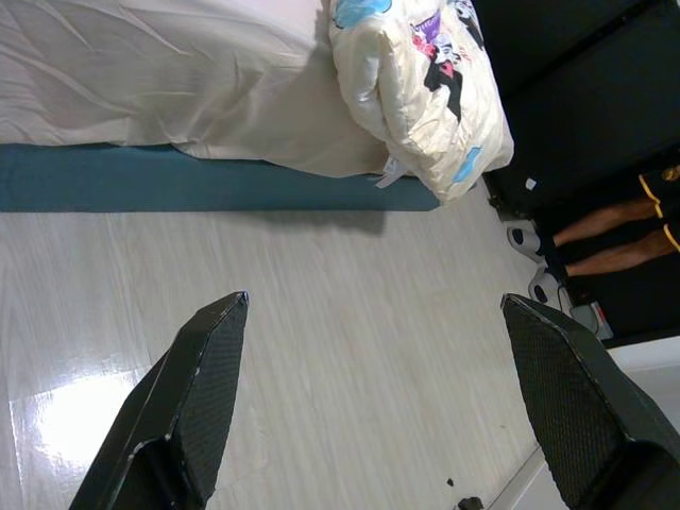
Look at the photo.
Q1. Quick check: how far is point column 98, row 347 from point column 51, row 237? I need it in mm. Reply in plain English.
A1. approx 200 millimetres

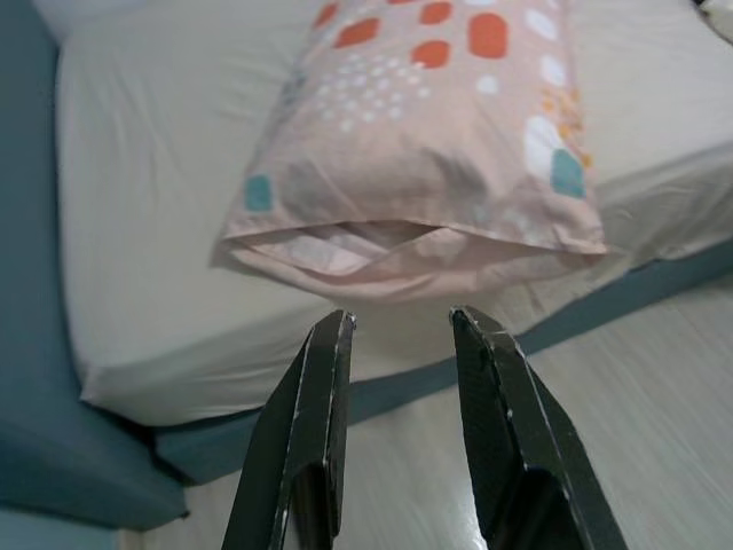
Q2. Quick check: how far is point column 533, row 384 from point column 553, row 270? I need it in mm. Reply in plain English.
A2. approx 465 millimetres

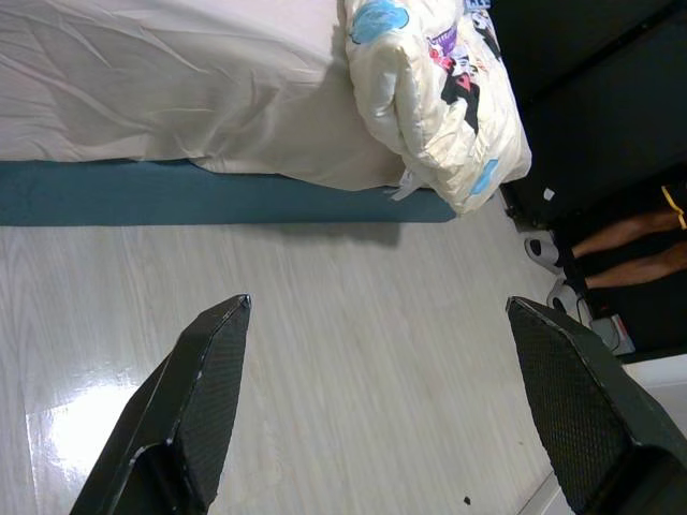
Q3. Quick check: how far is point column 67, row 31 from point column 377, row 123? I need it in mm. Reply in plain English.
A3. approx 391 millimetres

